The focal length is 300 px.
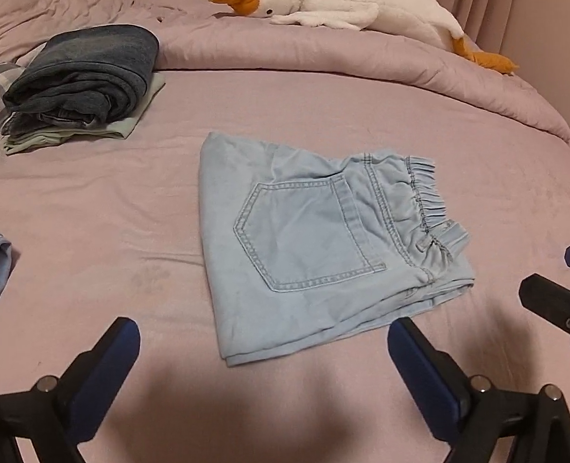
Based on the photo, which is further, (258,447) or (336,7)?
(336,7)

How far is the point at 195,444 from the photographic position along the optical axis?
0.14 meters

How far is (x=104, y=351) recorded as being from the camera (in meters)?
0.07

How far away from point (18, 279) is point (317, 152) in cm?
34.4

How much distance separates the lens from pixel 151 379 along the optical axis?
163 mm

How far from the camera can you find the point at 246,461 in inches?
5.43

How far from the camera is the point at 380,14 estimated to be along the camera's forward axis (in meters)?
0.55

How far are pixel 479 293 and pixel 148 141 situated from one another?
1.304 feet

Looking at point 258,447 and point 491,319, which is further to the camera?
point 491,319

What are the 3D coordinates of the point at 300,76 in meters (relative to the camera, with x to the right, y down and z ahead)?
(0.031, -0.277, 0.478)

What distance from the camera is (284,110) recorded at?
1.293 feet

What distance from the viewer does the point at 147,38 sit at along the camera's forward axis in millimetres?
356

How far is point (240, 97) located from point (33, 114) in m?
0.30

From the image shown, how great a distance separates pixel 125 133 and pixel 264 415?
34.5 centimetres

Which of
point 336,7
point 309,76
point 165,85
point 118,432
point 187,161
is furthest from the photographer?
point 336,7

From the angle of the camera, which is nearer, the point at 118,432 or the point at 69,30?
the point at 118,432

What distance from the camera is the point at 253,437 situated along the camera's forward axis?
0.488 feet

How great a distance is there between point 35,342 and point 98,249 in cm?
9.9

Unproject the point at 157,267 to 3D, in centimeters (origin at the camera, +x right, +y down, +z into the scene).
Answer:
(-10.0, 2.9, 21.7)

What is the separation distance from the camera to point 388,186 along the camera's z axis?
25.5 cm

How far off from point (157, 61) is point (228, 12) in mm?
295

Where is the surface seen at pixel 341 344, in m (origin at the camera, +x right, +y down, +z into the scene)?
(0.040, 0.079, 0.195)

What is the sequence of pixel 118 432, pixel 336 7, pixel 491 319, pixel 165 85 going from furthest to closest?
pixel 336 7 → pixel 165 85 → pixel 491 319 → pixel 118 432
